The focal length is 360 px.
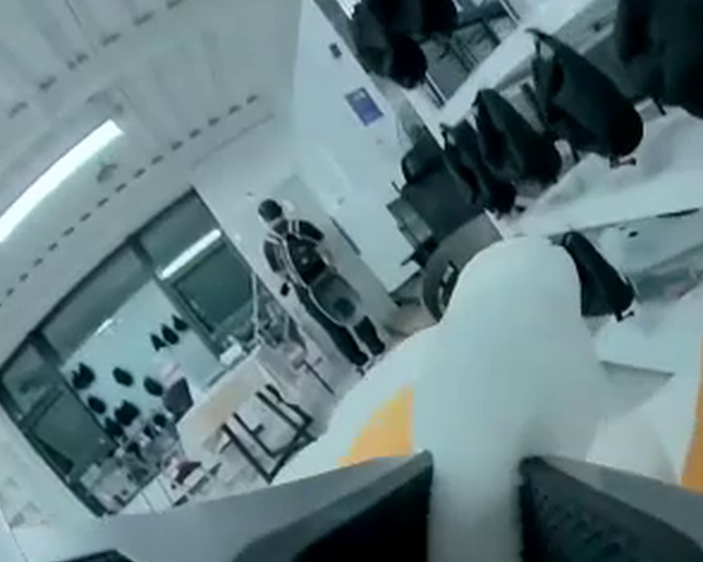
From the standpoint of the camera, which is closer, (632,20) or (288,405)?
(632,20)

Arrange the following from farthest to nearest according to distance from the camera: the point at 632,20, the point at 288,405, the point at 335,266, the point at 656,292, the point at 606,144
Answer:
the point at 335,266, the point at 288,405, the point at 656,292, the point at 606,144, the point at 632,20

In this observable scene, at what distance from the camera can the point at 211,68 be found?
292.5 centimetres

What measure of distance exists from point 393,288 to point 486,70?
3.053 m

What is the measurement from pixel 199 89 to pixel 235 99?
0.588 meters

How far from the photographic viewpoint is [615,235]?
2.947 feet

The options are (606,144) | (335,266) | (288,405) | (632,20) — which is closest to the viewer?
(632,20)

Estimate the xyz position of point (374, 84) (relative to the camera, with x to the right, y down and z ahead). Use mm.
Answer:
(159, -2323, 4063)

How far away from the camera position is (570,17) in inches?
16.06

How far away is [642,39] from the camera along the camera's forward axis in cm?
28.6

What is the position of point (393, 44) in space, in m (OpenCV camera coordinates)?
(0.066, -0.550, 0.761)

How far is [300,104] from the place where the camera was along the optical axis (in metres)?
3.923

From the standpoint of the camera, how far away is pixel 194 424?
223.0cm

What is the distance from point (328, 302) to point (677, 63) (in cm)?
286.5

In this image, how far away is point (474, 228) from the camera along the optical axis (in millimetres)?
1398

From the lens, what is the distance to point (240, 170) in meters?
3.749

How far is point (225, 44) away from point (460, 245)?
104.02 inches

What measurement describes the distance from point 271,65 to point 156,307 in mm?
2628

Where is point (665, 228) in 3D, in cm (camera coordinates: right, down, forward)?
(88.1, -15.7, 76.3)

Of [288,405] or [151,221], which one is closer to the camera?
[288,405]

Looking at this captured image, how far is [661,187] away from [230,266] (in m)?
3.958

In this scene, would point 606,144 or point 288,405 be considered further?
point 288,405

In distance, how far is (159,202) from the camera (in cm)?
375.9
